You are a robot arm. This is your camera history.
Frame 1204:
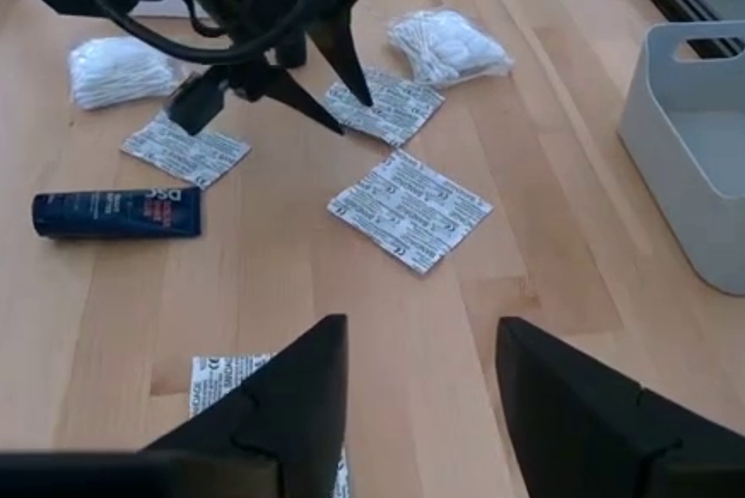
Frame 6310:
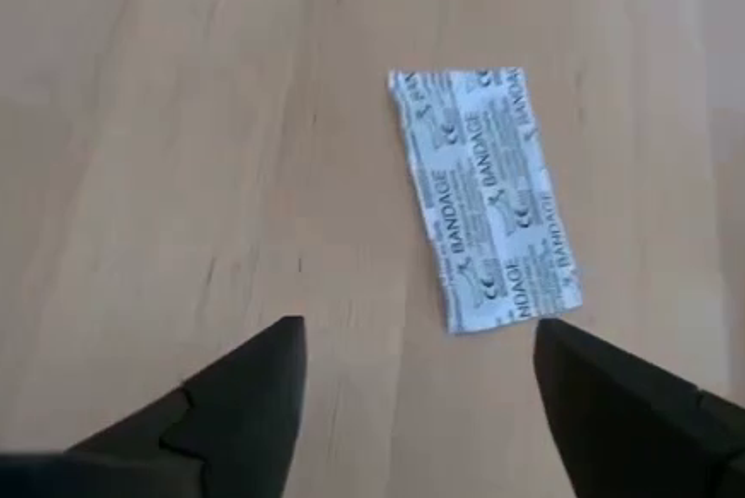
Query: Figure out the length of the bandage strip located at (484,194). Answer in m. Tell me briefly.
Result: close to 0.091 metres
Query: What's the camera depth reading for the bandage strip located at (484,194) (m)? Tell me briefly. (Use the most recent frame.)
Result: It's 0.191 metres away.
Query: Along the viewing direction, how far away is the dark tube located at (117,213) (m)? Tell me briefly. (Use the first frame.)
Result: About 0.365 metres.
